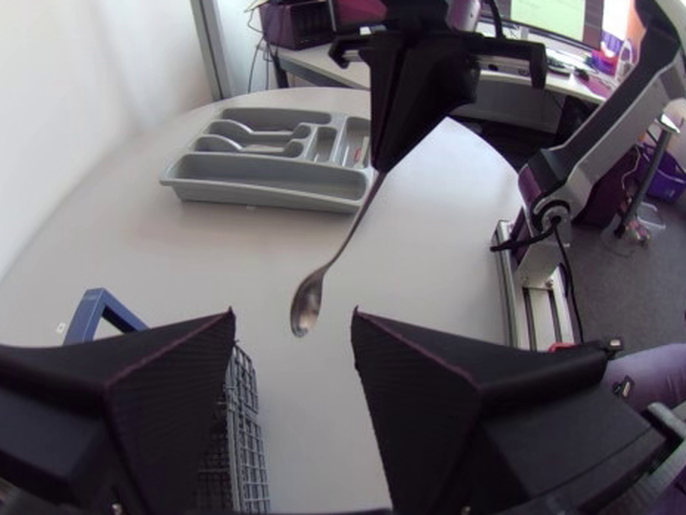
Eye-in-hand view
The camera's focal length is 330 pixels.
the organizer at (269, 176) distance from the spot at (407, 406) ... 22 inches
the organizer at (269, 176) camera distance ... 22 inches
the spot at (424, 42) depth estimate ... 7 inches
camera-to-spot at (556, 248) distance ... 14 inches
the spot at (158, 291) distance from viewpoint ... 17 inches
